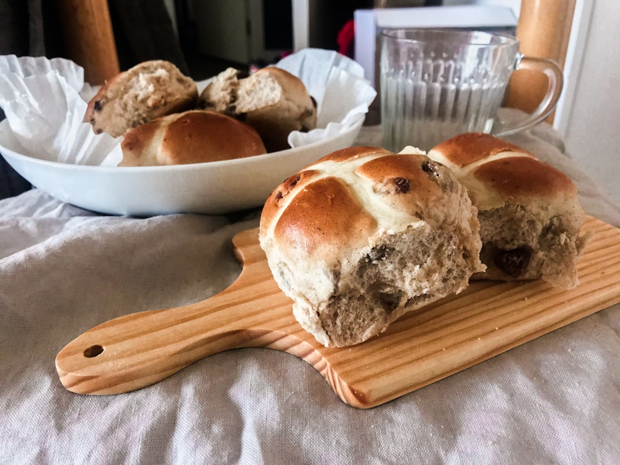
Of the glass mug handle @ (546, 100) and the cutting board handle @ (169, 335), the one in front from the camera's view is the cutting board handle.
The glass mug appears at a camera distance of 36 centimeters.
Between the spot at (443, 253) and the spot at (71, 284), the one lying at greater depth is the spot at (71, 284).
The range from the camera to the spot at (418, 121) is 38 centimeters.
